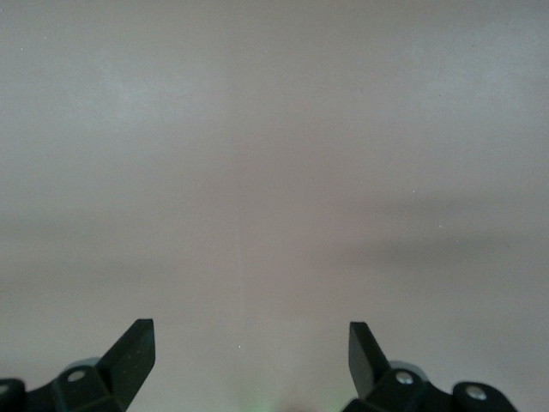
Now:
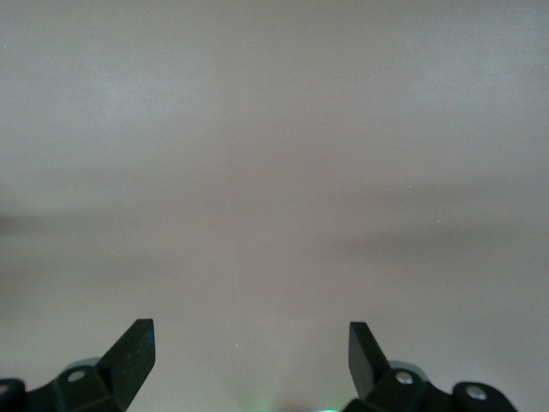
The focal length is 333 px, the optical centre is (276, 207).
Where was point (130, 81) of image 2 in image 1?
[142, 84]
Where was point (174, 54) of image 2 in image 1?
[185, 59]
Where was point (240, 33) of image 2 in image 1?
[250, 39]
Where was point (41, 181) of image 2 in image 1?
[51, 180]
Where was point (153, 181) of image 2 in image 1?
[161, 182]
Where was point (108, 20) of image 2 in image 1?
[122, 24]
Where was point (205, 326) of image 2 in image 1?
[209, 327]
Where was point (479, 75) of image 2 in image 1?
[482, 84]
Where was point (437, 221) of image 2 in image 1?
[440, 225]
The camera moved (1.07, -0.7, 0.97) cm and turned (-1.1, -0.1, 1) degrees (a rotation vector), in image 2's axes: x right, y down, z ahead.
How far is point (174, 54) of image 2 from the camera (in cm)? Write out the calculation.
Same point in image 1: (185, 59)
Lens distortion: small
Without the rotation = (185, 59) rotated by (1.1, 0.1, -1) degrees = (182, 53)
Disparity in x = 182 - 174 = 8 px, too small to triangulate
Depth ≈ 50.8 cm
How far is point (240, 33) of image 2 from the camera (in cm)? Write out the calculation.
Same point in image 1: (250, 39)
Lens distortion: small
Without the rotation = (250, 39) rotated by (1.1, 0.1, -1) degrees = (247, 31)
Disparity in x = 247 - 240 = 7 px, too small to triangulate
Depth ≈ 50.0 cm
